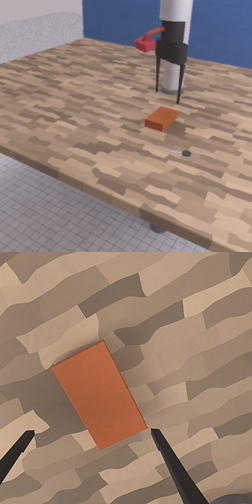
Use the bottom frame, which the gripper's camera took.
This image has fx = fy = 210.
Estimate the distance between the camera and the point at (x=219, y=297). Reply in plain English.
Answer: Roughly 24.0 cm from the viewpoint.
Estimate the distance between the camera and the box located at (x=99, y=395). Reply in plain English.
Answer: Roughly 22.3 cm from the viewpoint.
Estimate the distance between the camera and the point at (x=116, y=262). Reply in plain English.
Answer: Roughly 21.9 cm from the viewpoint.
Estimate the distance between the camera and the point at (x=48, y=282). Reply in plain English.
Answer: Roughly 21.5 cm from the viewpoint.
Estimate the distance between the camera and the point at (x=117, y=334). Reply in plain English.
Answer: Roughly 23.6 cm from the viewpoint.
